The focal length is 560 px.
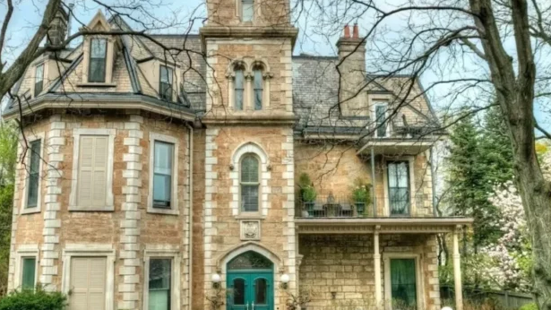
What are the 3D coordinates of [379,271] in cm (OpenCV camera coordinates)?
(341, 385, 1892)

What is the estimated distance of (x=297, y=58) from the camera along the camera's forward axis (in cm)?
2442

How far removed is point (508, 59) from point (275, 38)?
11713mm

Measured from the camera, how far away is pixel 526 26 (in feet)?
25.2

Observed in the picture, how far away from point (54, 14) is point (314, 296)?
1377 cm

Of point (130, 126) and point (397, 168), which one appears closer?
point (130, 126)

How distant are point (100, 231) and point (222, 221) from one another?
3880 mm

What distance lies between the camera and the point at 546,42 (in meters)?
11.4

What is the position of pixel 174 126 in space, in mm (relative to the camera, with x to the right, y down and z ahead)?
(-3245, -904, 17927)

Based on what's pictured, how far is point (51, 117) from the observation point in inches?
646

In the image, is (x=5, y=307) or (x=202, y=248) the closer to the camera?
(x=5, y=307)

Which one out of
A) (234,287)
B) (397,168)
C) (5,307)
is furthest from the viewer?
(397,168)

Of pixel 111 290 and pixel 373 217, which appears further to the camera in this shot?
pixel 373 217

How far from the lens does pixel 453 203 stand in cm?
3127

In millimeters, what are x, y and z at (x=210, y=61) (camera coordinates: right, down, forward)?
(-2193, -3182, 19030)

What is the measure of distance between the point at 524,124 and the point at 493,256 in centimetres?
2163

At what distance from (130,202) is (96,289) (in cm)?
262

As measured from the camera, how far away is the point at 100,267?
1589cm

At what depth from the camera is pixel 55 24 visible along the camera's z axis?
1918 cm

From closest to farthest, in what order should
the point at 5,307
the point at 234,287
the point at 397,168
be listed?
the point at 5,307, the point at 234,287, the point at 397,168

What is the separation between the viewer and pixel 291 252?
1800 centimetres

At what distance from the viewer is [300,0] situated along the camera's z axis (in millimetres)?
8102

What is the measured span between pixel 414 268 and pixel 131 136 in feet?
36.2
